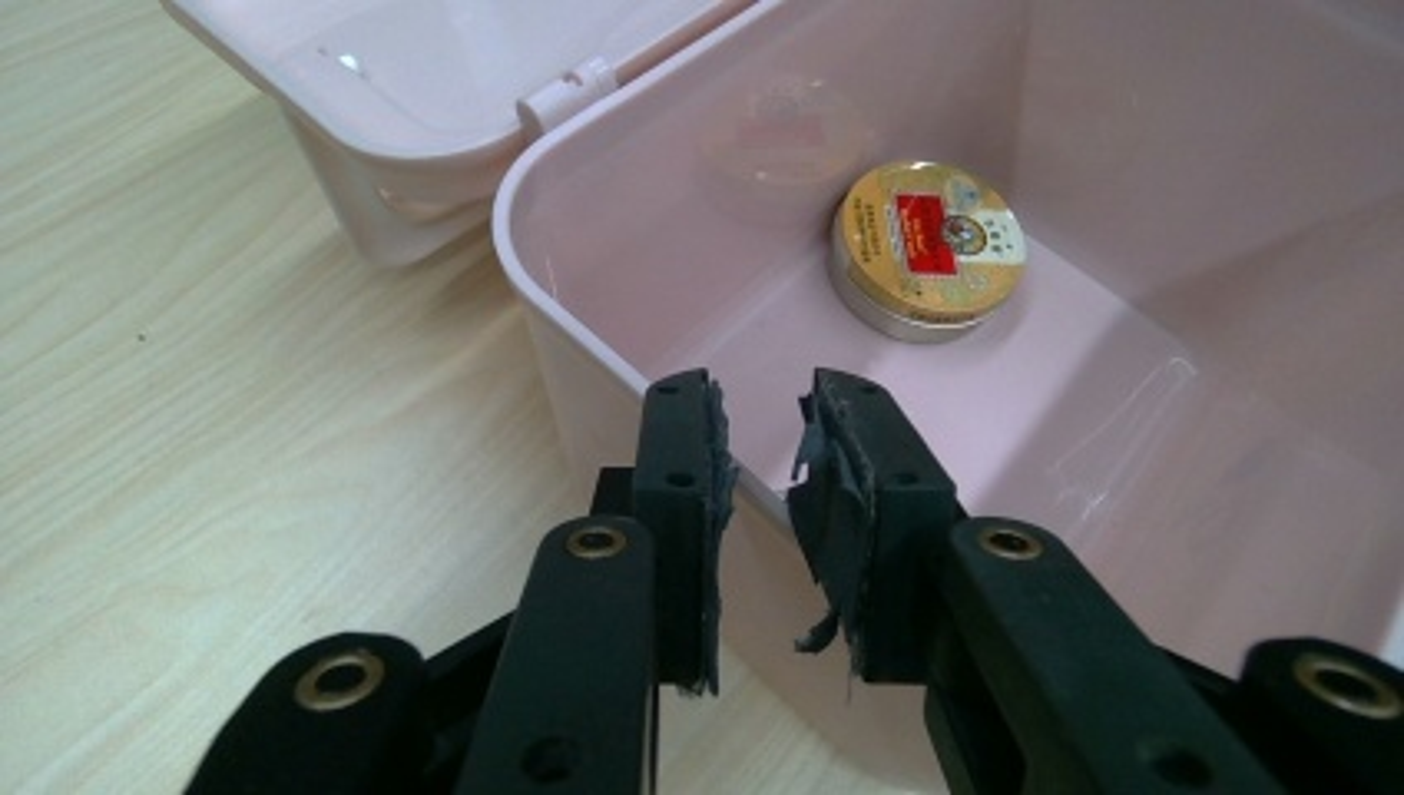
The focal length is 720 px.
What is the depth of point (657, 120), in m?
0.15
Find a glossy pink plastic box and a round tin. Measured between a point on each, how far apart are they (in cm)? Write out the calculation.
Glossy pink plastic box: pixel (1163, 412), depth ≈ 26.6 cm
Round tin: pixel (928, 256), depth ≈ 26.0 cm
Offset across the image ≈ 10.6 cm
Depth offset = 26.6 - 26.0 = 0.6 cm
Distance = √(offset across the image² + depth offset²) = √(10.6² + 0.6²) = 10.6 cm
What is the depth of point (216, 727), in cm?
20.0
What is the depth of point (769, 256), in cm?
26.7
